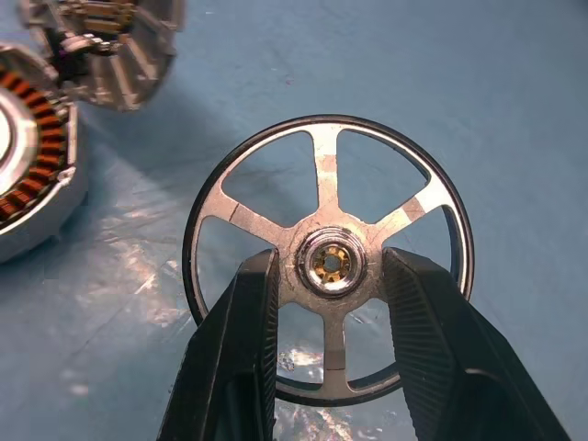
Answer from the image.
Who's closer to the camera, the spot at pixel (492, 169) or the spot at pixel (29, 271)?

the spot at pixel (29, 271)

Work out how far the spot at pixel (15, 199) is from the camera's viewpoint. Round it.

approximately 14 cm

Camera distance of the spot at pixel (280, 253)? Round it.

approximately 10 cm

